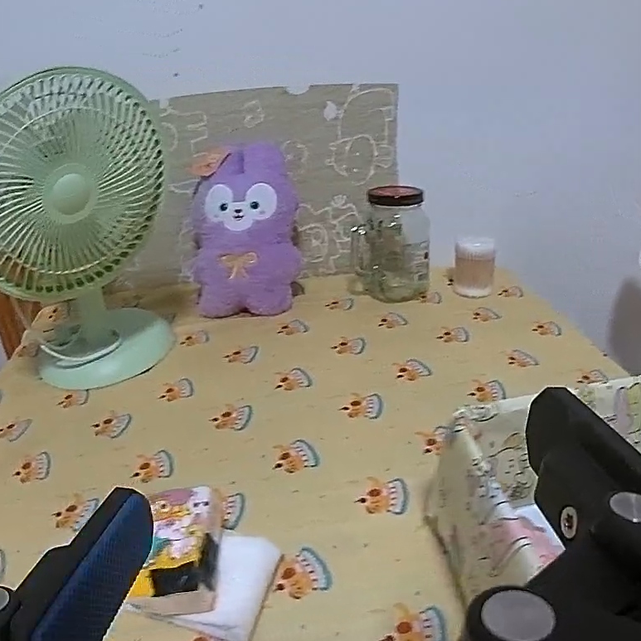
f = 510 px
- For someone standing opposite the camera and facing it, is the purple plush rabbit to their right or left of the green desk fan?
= left
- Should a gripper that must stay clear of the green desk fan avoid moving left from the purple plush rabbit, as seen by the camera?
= yes
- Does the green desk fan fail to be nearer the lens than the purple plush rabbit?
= no
